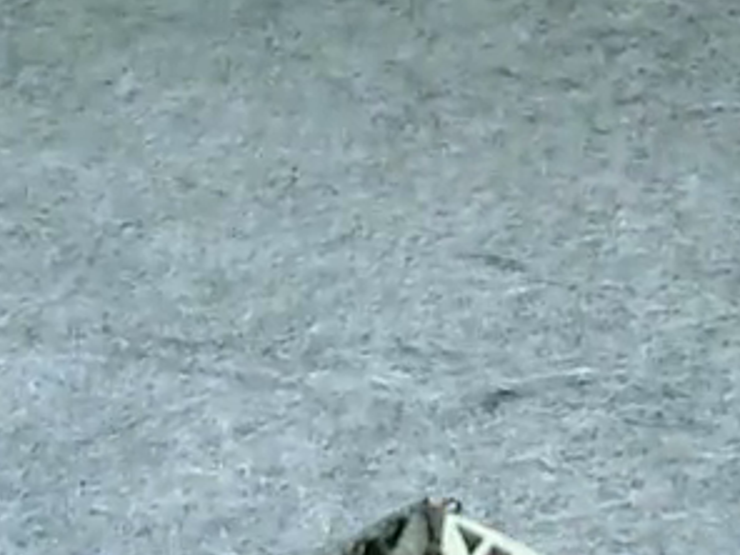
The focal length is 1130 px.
Please report the distance between the lens and point 128,108. In centimetres, please.
Answer:
about 30.6 cm
Please report the distance between the lens and the counter at 206,133. In centimetres, please.
Answer:
about 29.3 cm
Please report the distance between the lens and point 228,463. In centimetres, please.
Answer:
about 22.8 cm
